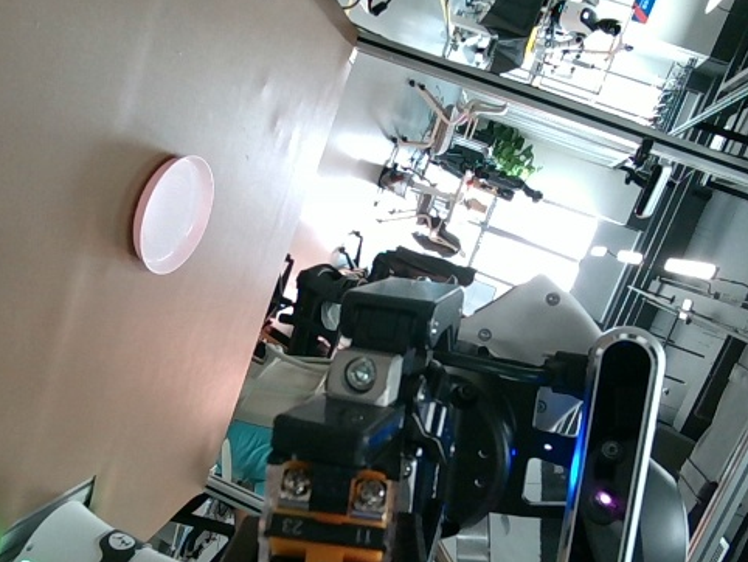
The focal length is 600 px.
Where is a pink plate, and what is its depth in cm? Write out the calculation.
Position in the image: (173, 211)
Opposite edges: (152, 272), (191, 156)
Size in pixels = sqrt((191 - 152)^2 + (272 - 156)^2) = 122 px
Real size ≈ 17.9 cm
Distance = focal length * real size / size in pixels = 600 * 17.9 / 122 = 88.0 cm
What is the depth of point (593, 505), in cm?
19.8
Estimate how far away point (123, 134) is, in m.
0.721
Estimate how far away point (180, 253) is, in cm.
94.7
